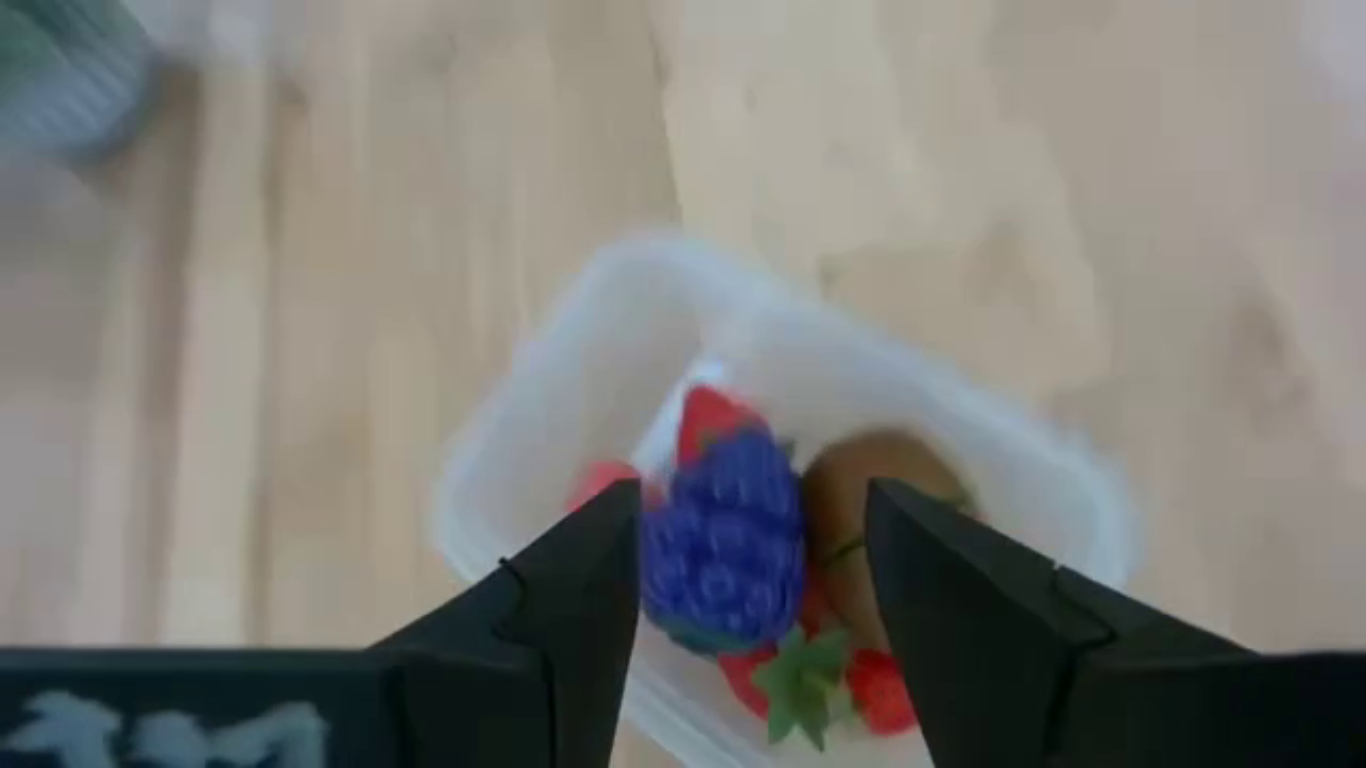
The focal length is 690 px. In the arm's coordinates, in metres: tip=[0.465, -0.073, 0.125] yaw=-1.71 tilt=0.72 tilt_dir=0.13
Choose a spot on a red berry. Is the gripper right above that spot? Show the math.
Red berry: pixel (876, 681)
Spot straight below the gripper: (790, 549)
Offset right in the image ≈ 0.020 m
Offset up in the image ≈ -0.033 m
Image right, in the arm's axes = (cos(yaw), sin(yaw)) = (cos(-1.71), sin(-1.71)) = (-0.139, -0.990)
Image up, in the arm's axes = (-sin(yaw), cos(yaw)) = (0.990, -0.139)
Move = offset right * image right + offset up * image up = 0.020 * (-0.139, -0.990) + (-0.033) * (0.990, -0.139) = (-0.035, -0.015) m
Target = tip + move = (0.465, -0.073) + (-0.035, -0.015) = (0.430, -0.088) m
Length of the move = sqrt((-0.035)^2 + (-0.015)^2) = 0.038 m
Lined up (within 0.02 m)? 0.038 >= 0.02, so no
